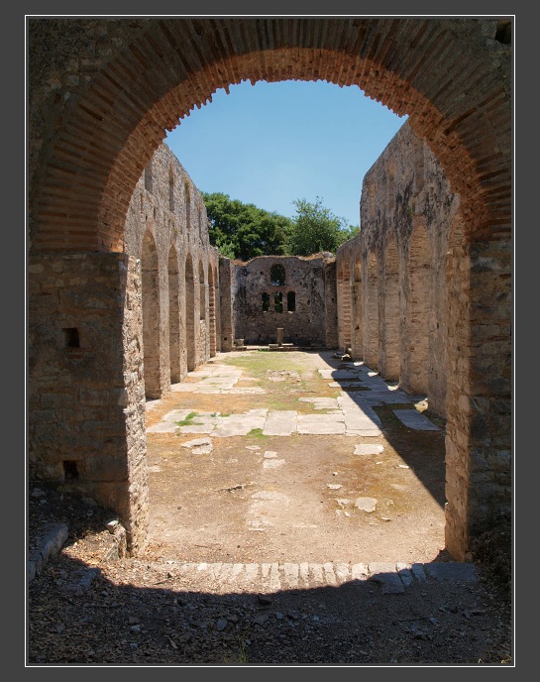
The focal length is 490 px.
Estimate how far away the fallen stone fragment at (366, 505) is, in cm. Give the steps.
Edge pixels: (354, 504), (377, 504)
Actual size ≈ 27.7 cm
Size in the image = 377 - 354 = 23 px
Depth = focal length × actual size / size in the image = 490 × 27.7 / 23 = 590.1 cm
